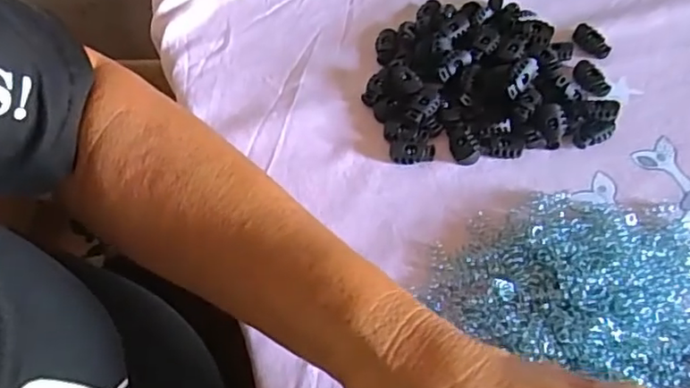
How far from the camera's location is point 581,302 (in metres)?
0.308

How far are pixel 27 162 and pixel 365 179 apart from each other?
19.0cm

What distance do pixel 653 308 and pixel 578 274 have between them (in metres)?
0.039

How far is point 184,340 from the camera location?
0.323m

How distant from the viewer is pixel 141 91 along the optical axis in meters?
0.289

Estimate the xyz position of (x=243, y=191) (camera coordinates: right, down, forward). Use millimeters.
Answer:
(-44, -1, 260)

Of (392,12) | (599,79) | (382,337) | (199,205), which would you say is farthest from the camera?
(392,12)

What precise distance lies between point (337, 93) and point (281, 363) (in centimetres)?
18.6

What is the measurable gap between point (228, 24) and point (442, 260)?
0.250 metres

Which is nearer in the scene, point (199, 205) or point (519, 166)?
point (199, 205)

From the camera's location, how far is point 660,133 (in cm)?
38.7

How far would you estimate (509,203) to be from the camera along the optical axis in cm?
36.0

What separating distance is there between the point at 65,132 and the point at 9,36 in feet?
0.151

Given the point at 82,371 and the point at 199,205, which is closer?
the point at 82,371

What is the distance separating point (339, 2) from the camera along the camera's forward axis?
0.469 metres

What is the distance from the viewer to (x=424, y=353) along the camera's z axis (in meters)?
0.203

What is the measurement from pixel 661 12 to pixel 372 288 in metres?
0.358

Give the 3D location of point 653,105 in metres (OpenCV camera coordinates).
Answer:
(0.206, -0.059, 0.401)

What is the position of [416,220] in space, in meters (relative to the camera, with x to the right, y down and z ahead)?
(0.043, 0.016, 0.360)

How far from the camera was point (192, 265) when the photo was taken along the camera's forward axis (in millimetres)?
276

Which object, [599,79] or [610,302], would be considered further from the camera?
[599,79]

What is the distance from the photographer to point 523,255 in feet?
1.079

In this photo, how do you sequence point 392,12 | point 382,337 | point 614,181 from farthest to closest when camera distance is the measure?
point 392,12 → point 614,181 → point 382,337
